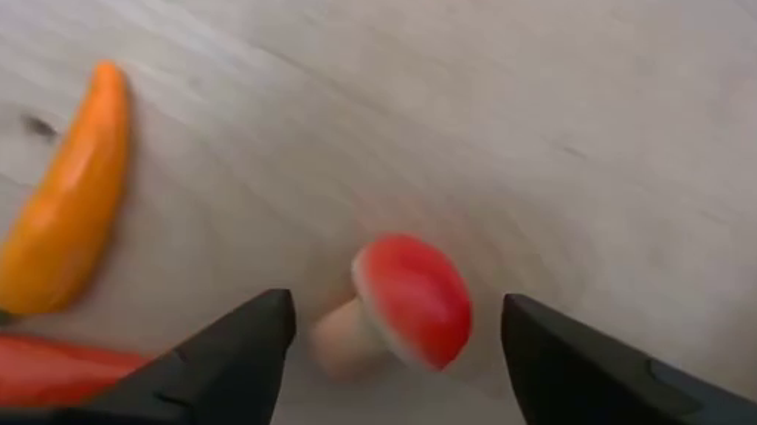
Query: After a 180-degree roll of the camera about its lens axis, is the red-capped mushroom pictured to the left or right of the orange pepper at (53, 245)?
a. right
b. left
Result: b
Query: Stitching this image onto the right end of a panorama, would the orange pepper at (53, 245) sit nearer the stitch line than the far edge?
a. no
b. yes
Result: b
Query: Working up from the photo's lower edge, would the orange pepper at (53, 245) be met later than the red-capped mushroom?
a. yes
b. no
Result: a
